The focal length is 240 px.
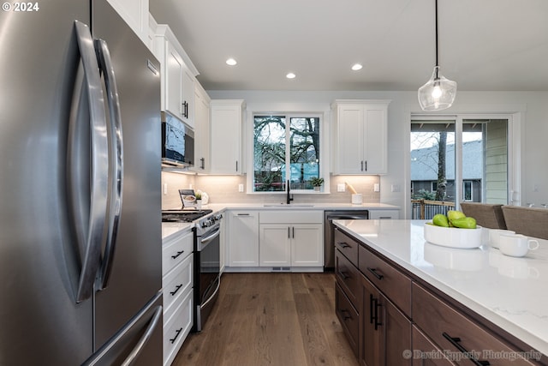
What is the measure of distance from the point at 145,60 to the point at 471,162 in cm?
496

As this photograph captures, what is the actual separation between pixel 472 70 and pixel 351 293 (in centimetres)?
349

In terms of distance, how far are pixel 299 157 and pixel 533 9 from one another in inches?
113

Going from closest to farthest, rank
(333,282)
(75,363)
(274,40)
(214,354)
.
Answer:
(75,363) → (214,354) → (274,40) → (333,282)

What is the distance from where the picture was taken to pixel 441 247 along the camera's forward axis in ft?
3.80

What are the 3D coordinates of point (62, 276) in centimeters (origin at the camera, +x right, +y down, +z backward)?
(-50, 22, -57)

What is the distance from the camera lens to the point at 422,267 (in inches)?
34.9

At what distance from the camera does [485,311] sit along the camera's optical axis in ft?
1.98

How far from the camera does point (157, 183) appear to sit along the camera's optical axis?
1.14 meters

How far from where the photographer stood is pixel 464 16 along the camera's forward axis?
2199mm

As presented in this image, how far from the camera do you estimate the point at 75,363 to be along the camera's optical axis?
2.05 feet

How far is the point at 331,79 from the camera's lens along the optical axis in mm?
3461

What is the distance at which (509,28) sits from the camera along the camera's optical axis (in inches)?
93.9

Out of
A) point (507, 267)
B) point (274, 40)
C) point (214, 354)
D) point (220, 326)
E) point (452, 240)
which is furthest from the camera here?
point (274, 40)

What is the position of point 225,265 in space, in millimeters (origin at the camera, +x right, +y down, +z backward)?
(-661, 1123, -3312)

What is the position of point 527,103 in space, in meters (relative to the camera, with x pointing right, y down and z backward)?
(4.14, -1.30, -3.95)

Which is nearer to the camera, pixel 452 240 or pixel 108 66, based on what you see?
pixel 108 66

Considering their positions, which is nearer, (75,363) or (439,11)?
(75,363)

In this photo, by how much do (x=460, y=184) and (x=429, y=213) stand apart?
71 centimetres

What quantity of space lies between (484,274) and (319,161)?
10.7 feet

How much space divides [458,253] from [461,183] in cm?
383

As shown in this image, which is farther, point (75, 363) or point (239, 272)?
point (239, 272)

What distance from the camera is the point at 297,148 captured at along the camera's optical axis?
4.03 metres
